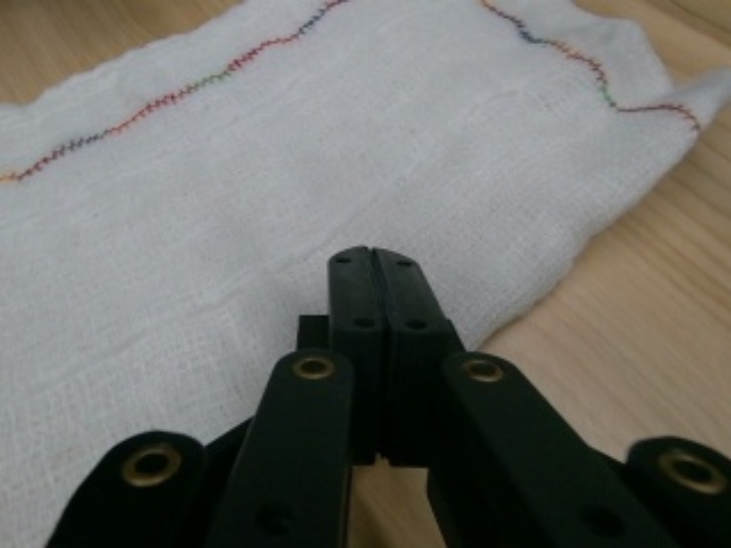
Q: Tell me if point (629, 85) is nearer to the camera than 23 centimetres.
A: Yes
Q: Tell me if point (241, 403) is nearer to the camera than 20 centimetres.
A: Yes
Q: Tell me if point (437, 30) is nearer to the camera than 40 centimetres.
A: Yes
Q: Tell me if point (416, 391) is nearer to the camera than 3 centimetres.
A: No
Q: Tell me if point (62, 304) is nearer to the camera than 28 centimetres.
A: Yes
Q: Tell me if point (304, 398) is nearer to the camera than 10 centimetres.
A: Yes
